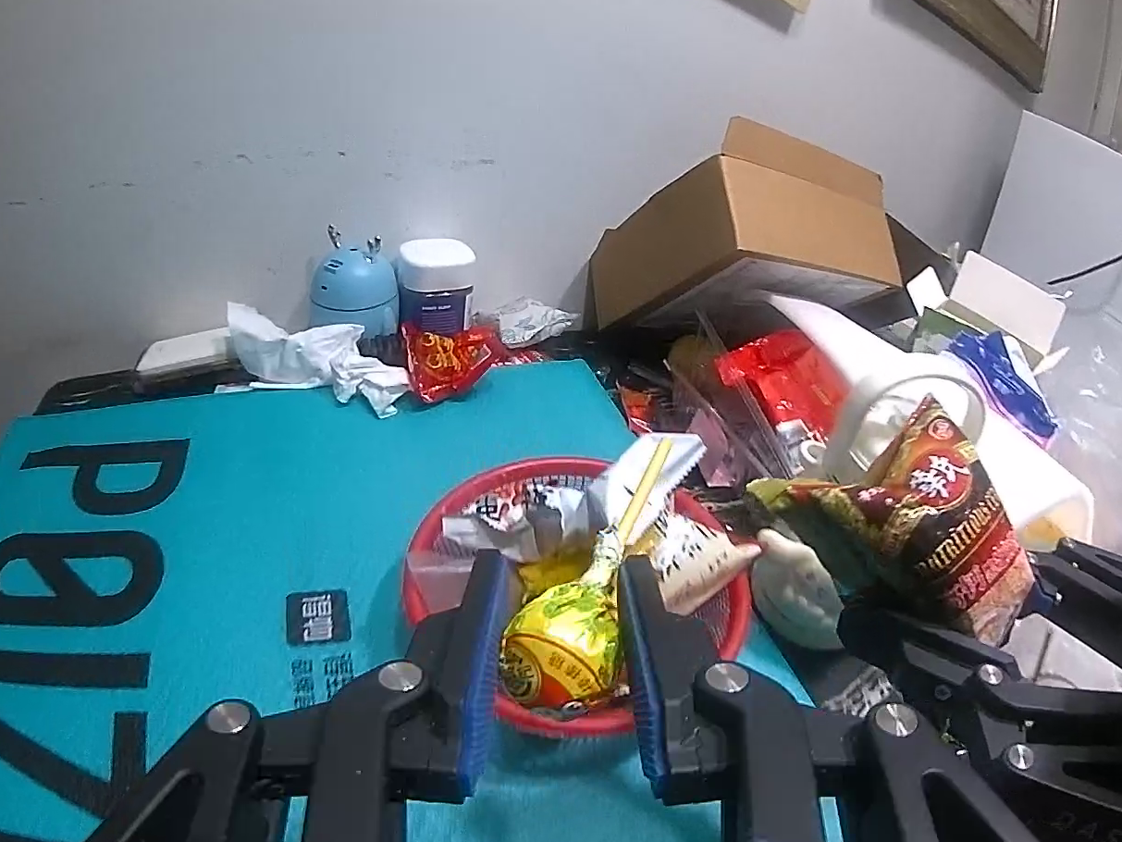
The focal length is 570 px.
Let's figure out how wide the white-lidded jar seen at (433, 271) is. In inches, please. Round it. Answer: 3in
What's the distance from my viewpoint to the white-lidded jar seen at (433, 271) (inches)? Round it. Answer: 19in
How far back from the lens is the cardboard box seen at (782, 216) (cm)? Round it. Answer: 42cm
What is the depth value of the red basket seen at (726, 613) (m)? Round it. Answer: 0.28m
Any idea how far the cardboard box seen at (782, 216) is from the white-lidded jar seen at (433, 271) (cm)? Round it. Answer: 30cm
